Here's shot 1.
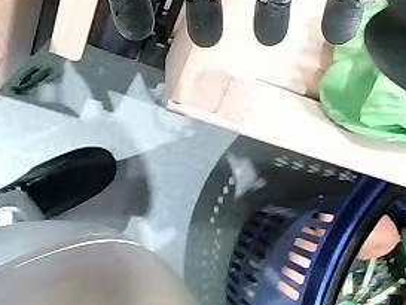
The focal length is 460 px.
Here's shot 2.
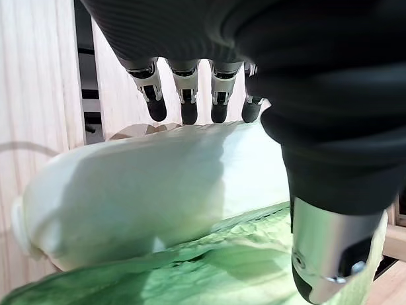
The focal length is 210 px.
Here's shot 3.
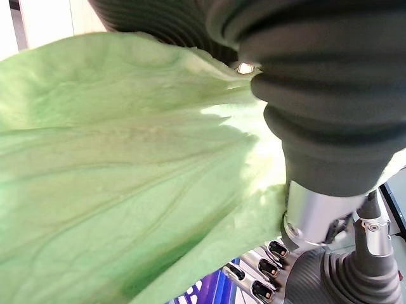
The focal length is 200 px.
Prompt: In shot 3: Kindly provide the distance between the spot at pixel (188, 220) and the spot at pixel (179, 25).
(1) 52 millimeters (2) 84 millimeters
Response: (2)

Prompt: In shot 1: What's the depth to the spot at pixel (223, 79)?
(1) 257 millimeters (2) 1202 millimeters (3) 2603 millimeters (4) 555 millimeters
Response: (1)

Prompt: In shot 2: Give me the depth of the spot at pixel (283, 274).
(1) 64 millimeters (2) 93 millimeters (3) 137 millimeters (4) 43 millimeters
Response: (2)

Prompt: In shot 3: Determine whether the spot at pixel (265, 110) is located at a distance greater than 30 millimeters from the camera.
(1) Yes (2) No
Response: (1)

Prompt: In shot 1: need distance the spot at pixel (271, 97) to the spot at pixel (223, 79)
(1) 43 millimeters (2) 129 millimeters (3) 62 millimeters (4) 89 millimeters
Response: (1)

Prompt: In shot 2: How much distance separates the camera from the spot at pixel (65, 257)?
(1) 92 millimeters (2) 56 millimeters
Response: (1)

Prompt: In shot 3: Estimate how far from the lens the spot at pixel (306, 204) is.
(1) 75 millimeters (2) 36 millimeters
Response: (1)

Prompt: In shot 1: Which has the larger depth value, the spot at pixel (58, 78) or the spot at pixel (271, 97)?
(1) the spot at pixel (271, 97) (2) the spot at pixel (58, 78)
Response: (2)

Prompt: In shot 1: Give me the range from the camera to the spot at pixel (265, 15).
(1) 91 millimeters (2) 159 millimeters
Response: (2)

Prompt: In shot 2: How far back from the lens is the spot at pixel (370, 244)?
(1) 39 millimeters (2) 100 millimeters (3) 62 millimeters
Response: (3)

